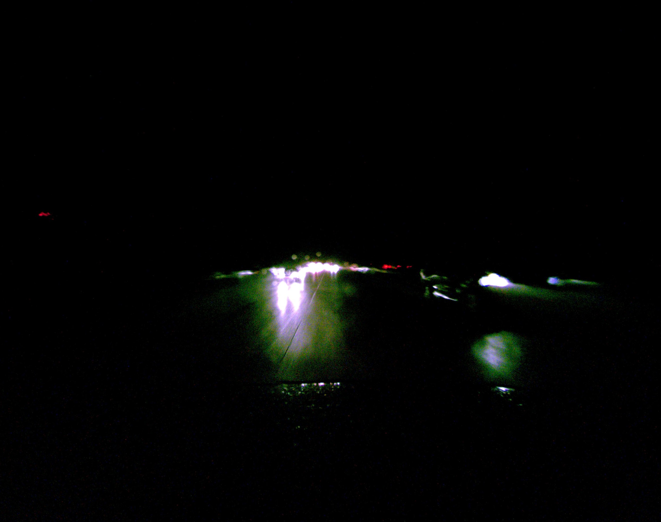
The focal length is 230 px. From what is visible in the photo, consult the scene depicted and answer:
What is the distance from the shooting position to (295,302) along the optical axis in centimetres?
1080

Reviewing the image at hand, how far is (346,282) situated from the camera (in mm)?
23027

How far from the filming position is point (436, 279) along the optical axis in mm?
9253

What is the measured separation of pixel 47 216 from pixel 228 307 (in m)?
19.0

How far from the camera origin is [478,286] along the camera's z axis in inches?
333

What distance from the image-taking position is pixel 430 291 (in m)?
9.55

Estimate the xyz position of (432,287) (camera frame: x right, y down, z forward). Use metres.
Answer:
(4.02, 0.94, 9.26)

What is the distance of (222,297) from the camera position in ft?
45.1

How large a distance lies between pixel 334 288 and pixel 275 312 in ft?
27.1

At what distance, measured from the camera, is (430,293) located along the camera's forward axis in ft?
30.8

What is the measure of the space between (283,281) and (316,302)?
50.4ft

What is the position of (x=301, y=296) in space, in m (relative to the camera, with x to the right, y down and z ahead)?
(-1.67, 1.84, 12.82)

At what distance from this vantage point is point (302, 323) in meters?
1.16

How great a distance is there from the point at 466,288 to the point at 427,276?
158 centimetres

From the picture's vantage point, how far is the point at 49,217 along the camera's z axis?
16.5 meters

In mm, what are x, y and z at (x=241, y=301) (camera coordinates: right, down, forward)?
(-4682, 1951, 12100)

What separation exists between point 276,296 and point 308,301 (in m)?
3.36

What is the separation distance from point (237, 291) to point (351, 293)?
8514mm
